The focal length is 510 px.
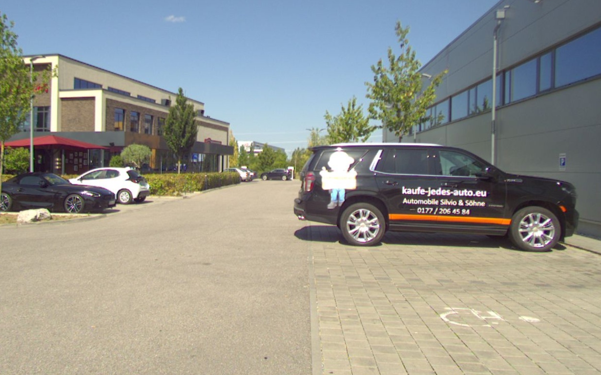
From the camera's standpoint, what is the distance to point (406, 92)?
1432 centimetres

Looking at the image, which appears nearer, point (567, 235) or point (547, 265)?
point (547, 265)

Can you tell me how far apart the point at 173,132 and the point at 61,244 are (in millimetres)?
20818

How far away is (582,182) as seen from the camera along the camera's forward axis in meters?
12.4

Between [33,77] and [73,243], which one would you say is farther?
[33,77]

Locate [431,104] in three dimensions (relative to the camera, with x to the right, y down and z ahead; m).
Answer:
(3.56, -2.27, 14.83)

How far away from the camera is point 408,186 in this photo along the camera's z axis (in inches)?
395

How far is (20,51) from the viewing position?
45.9 feet

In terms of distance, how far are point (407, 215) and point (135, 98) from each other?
41.1 metres

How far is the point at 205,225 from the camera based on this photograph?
13.1 meters

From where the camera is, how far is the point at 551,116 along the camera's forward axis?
45.8ft

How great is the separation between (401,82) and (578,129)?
14.4ft

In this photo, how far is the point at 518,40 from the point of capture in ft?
52.5

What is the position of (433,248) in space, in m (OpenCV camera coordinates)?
(2.36, 1.08, 9.87)

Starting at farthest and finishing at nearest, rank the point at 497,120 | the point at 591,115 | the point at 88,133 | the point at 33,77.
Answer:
the point at 88,133 > the point at 497,120 > the point at 33,77 > the point at 591,115

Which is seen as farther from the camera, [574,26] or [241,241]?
[574,26]

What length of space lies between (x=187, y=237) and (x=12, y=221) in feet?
19.5

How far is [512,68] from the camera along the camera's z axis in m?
17.2

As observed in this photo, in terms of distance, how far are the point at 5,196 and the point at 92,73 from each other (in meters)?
26.6

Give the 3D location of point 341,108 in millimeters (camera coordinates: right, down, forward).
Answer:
(2247, -4392, 29599)

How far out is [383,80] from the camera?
1572cm

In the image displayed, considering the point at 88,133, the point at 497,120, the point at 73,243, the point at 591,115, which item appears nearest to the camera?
the point at 73,243

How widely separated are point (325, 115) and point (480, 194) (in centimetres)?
3423
